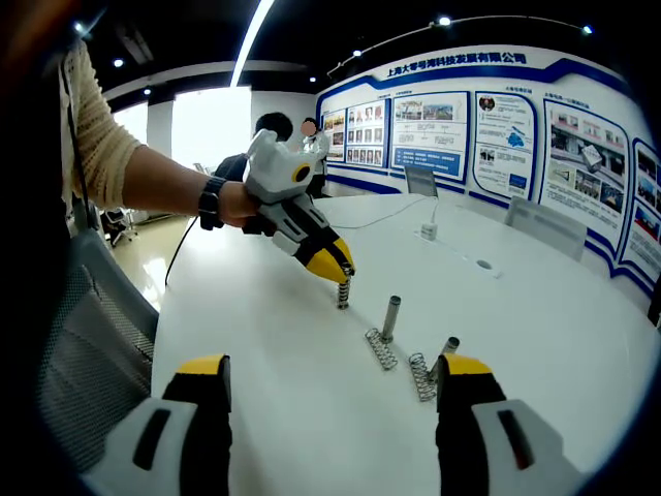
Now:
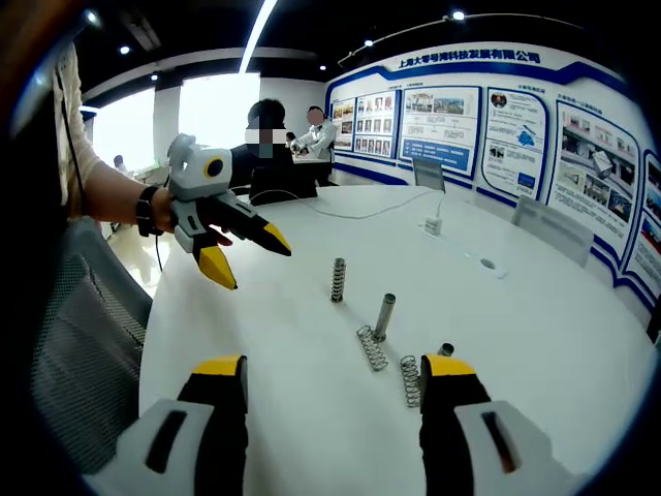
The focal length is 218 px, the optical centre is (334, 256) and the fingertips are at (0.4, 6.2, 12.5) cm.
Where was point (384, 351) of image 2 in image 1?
[393, 351]
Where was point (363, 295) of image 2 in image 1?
[368, 299]
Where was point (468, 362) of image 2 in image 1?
[481, 360]
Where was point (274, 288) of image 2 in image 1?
[281, 297]
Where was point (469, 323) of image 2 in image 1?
[470, 321]
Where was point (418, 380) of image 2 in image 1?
[429, 376]
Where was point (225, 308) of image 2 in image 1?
[233, 318]
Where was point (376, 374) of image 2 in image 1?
[386, 373]
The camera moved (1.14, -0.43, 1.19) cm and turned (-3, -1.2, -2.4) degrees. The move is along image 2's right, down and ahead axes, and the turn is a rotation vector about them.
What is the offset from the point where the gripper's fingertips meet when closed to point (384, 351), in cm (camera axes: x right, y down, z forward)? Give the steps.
Match in image 1: (393, 351)
Lens distortion: small
With the camera's turn undone = (393, 351) rotated by (3, 1.2, 2.4) degrees = (393, 341)
Shift in y = 341 − 351 = -10 px
Pixels from centre = 341 − 256 = 85 px
Depth = (focal length × move down − pixels from centre × move ahead) / shift = (218 × (-0.43) − 85 × 1.19) / (-10) = (-93.74 − 101.15) / (-10) = -194.89 / (-10) = 19.5 cm
Right of the camera ≈ 4.8 cm
Down from the camera ≈ 9.3 cm
Offset = (right, down, depth) − fingertips = (4.8, 9.3, 19.5) − (0.4, 6.2, 12.5) = (4.4, 3.1, 7.0) cm
If I closed now, would that point be between the fingertips? no
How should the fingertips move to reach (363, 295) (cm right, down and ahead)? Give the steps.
Match in image 1: (368, 299)
Lens distortion: small
With the camera's turn undone = (368, 299) rotated by (3, 1.2, 2.4) degrees = (371, 289)
Shift in x = 371 − 363 = 8 px, too small to triangulate
Estimated depth ≈ 28.6 cm
Right of the camera = (x − centre x) × depth / focal length = (363 − 334) × 28.6 / 218 = 3.8 cm
Down from the camera = (y − centre y) × depth / focal length = (295 − 256) × 28.6 / 218 = 5.1 cm
Offset = (right, down, depth) − fingertips = (3.8, 5.1, 28.6) − (0.4, 6.2, 12.5) = (3.4, -1.1, 16.1) cm
If I closed now, would that point be between the fingertips? no
